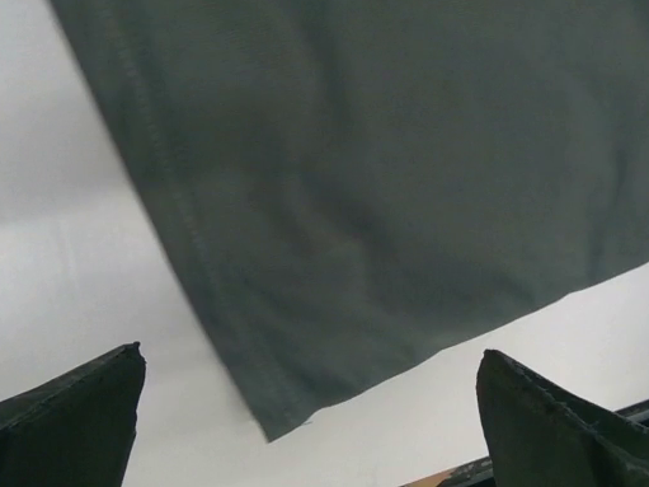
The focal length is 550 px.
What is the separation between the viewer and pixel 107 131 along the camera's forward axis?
7.49 inches

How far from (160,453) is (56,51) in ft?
0.56

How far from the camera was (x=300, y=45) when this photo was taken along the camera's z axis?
7.95 inches

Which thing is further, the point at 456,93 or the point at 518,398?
the point at 456,93

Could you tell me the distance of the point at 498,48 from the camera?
0.23 metres

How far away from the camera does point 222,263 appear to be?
0.729ft

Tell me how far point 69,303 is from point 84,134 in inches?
2.52

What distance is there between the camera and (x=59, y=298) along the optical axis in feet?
0.67

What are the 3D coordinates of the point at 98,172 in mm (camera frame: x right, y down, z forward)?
(-80, -25, 194)

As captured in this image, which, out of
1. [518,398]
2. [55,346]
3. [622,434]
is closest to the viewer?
[622,434]

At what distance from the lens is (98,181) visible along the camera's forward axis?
19.5 cm

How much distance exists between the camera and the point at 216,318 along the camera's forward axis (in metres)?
0.23

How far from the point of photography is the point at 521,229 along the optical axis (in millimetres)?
271

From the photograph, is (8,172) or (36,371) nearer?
(8,172)

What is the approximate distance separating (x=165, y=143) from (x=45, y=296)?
0.239ft

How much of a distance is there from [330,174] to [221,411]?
0.388 feet

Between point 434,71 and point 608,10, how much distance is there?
0.09 meters

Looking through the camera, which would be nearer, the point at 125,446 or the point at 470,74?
the point at 125,446

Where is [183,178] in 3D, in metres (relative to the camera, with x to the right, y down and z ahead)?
(-0.053, -0.024, 0.205)

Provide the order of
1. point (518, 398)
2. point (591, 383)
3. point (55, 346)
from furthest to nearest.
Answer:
point (591, 383) > point (55, 346) > point (518, 398)

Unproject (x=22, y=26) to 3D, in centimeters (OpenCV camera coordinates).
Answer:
(-9.3, -6.7, 17.2)

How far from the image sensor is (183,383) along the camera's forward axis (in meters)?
0.24

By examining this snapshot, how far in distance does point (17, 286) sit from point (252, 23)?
0.13 meters
